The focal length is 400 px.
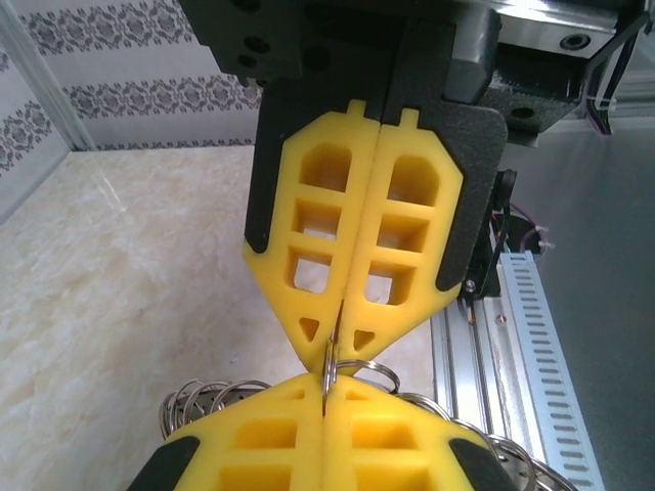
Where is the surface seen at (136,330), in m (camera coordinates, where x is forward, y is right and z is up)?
(0.493, -0.227, -0.101)

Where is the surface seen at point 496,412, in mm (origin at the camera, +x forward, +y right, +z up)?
(375, 165, -154)

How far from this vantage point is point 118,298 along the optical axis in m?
0.534

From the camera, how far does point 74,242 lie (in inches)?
24.71

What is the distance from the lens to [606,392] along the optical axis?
0.376 meters

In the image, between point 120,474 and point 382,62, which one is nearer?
point 382,62

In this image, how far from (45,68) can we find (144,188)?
0.345 m

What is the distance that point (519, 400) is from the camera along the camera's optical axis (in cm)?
38.1

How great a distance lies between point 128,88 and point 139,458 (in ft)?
2.275

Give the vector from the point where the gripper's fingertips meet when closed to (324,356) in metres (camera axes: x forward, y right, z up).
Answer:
(0.003, 0.000, 0.008)

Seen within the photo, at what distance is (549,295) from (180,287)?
0.454 metres

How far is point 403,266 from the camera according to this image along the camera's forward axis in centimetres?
9.4

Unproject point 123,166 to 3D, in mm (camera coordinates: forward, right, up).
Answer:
(771, -380, 160)

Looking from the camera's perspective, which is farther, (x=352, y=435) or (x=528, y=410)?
(x=528, y=410)

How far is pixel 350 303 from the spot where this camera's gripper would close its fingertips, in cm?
2.2

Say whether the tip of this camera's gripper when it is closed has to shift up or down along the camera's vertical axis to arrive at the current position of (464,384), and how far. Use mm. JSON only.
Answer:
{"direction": "down", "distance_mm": 100}

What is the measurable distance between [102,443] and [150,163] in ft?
1.714

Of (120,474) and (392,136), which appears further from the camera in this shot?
(120,474)

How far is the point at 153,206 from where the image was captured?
66.8cm

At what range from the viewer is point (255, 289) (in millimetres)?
517

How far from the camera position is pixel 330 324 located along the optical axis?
3.86 inches

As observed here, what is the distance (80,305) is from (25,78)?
534 millimetres

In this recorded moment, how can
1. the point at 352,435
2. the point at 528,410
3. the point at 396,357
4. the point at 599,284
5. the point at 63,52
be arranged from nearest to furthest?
1. the point at 352,435
2. the point at 528,410
3. the point at 396,357
4. the point at 599,284
5. the point at 63,52

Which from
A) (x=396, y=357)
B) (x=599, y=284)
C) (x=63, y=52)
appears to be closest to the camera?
(x=396, y=357)

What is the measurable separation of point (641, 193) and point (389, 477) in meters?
0.664

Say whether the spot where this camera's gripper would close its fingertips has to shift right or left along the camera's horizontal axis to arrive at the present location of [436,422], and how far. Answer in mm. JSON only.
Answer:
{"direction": "right", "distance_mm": 19}

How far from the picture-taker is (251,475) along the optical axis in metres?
0.060
